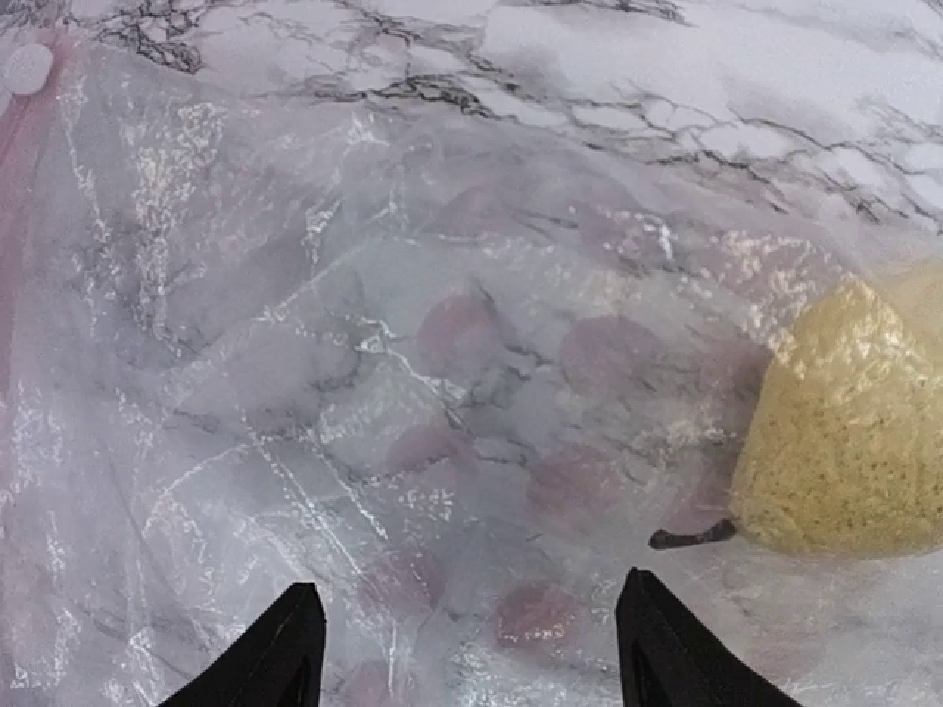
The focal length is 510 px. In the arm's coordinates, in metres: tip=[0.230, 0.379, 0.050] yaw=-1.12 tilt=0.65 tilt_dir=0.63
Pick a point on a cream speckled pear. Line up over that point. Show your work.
Cream speckled pear: at (840, 467)
Going straight down, the gripper lands at: (490, 558)
Error right in the image ≈ 0.073 m
Error up in the image ≈ 0.024 m
Image right, in the arm's axes = (cos(yaw), sin(yaw)) = (cos(-1.12), sin(-1.12)) = (0.436, -0.900)
Image up, in the arm's axes = (-sin(yaw), cos(yaw)) = (0.900, 0.436)
Move = error right × image right + error up × image up = 0.073 × (0.436, -0.900) + 0.024 × (0.900, 0.436) = (0.053, -0.055) m
Goal = tip + move = (0.230, 0.379) + (0.053, -0.055) = (0.283, 0.324) m
Length of the move = √(0.053² + (-0.055)²) = 0.076 m
Lined up already (within 0.02 m)? 0.076 ≥ 0.02, so no
